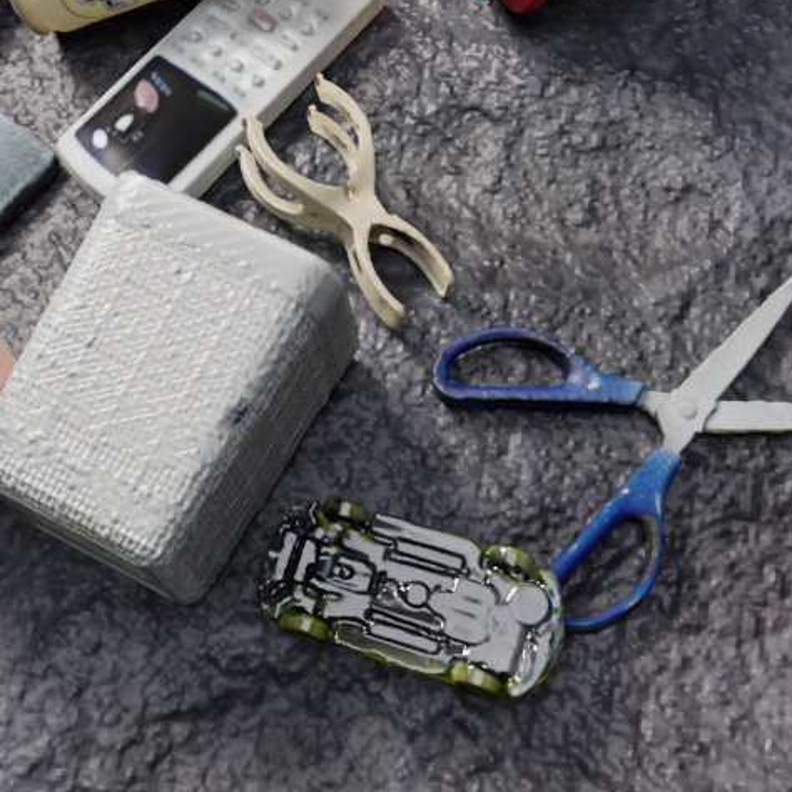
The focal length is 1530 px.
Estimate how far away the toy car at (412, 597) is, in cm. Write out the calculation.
Endpoints: (266, 554), (564, 638)
Physical size: about 10.5 cm
Size in pixels = sqrt((564 - 266)^2 + (638 - 554)^2) = 310 px
Distance from the camera = focal length * physical size / size in pixels = 1530 * 10.5 / 310 = 51.8 cm
